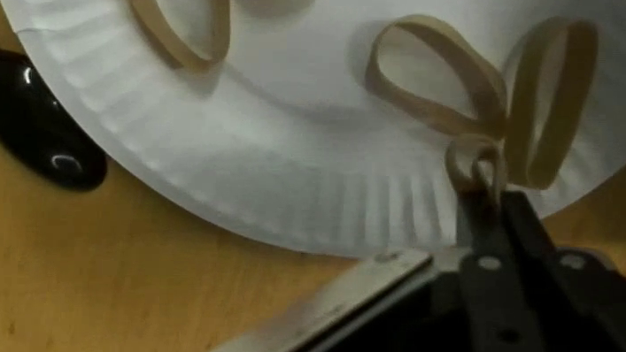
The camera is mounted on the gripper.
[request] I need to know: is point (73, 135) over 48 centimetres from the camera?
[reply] no
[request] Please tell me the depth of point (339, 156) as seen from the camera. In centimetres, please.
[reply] Estimated at 23.0 centimetres.
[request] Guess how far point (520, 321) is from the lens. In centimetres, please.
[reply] Point (520, 321) sits about 9.8 centimetres away.
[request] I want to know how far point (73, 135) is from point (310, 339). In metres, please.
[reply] approx 0.159 metres
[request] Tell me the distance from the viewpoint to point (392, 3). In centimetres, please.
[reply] It's about 20.6 centimetres away.
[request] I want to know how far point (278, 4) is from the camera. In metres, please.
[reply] I'd estimate 0.210 metres.
